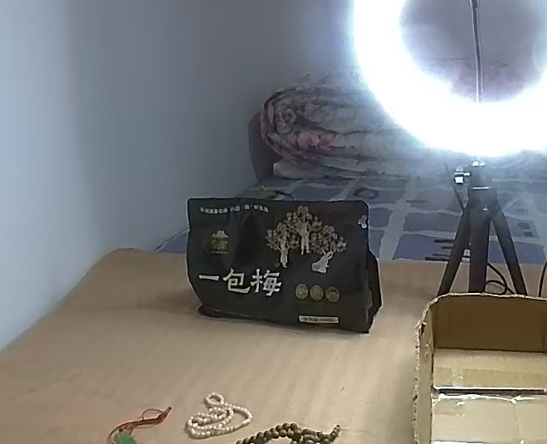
Along the camera's viewing axis, the spot at pixel (465, 214) is 21.9in out.
Checking the spot at pixel (61, 164) against the spot at pixel (4, 89), the one with less depth is the spot at pixel (4, 89).
Of the pair the spot at pixel (170, 231) and the spot at pixel (400, 68), the one farther out is the spot at pixel (170, 231).
Checking the spot at pixel (318, 132) against the spot at pixel (442, 370), the one with less depth is the spot at pixel (442, 370).
Measured in 3D, the distance from the spot at pixel (318, 132) to the spot at pixel (61, 164) is 29.6in.
